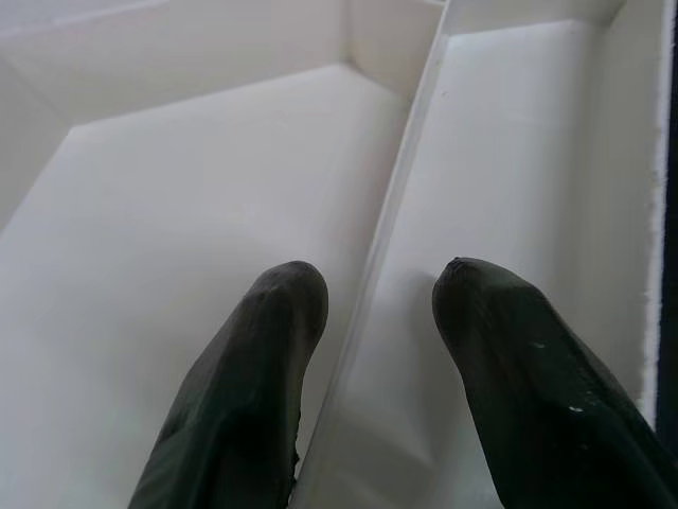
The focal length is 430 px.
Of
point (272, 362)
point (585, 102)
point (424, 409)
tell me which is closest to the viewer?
point (272, 362)

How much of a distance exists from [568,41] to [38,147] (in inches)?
8.43

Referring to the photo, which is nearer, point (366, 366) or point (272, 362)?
point (272, 362)

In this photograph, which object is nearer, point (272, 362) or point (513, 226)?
point (272, 362)

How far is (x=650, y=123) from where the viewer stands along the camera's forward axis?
0.380 feet

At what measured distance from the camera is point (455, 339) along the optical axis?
0.087 m

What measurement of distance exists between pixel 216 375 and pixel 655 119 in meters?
0.126

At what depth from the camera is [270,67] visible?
18.0cm

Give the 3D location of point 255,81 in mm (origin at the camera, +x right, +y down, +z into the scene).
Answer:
(-38, -74, 185)

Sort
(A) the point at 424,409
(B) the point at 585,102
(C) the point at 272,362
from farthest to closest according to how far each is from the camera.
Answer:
(B) the point at 585,102 → (A) the point at 424,409 → (C) the point at 272,362

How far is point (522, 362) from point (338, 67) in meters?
0.152

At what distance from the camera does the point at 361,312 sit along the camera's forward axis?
0.370ft

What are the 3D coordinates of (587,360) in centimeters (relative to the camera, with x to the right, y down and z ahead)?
(3.5, 1.5, 6.2)

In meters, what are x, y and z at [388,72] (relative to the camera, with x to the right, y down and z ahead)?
(0.017, -0.070, 0.167)

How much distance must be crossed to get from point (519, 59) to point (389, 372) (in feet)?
0.403

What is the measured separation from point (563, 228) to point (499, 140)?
35 millimetres

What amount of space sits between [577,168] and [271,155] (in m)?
0.104

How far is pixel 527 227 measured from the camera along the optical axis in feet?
0.410

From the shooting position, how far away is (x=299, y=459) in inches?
3.60

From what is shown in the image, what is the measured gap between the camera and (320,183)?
15.3cm

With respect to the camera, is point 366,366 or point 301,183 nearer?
point 366,366

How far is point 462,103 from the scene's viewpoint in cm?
14.8

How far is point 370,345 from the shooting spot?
10.6cm
